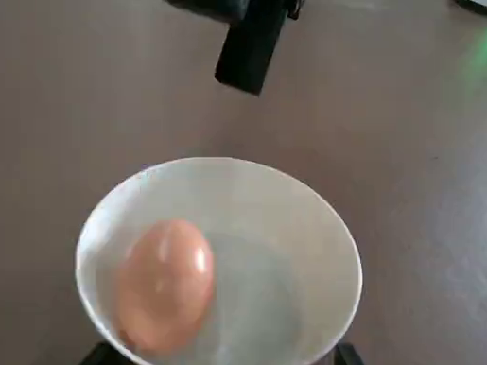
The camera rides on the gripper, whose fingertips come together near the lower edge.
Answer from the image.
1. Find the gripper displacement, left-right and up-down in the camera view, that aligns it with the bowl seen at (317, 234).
right by 1.7 inches; up by 1.7 inches
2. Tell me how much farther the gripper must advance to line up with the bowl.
1.3 inches
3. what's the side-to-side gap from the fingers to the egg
left by 1.0 inches
